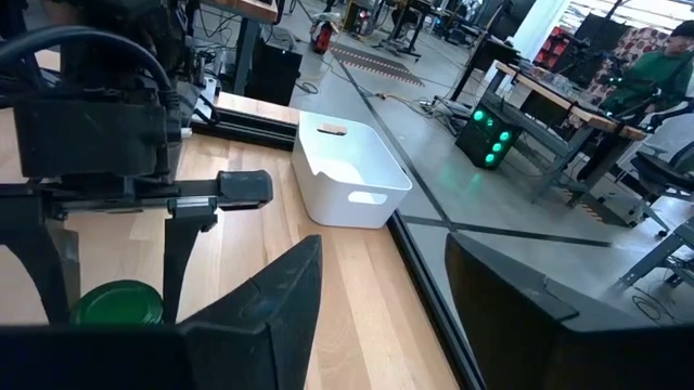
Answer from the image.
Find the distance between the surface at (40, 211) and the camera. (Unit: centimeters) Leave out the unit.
17.8
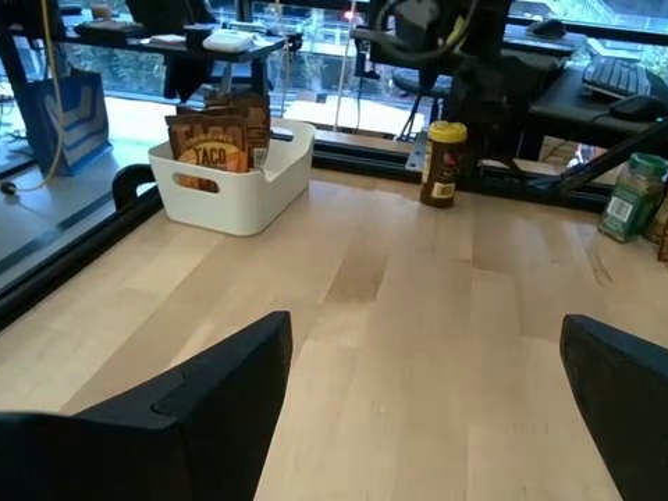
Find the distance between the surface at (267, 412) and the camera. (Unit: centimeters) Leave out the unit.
9.1
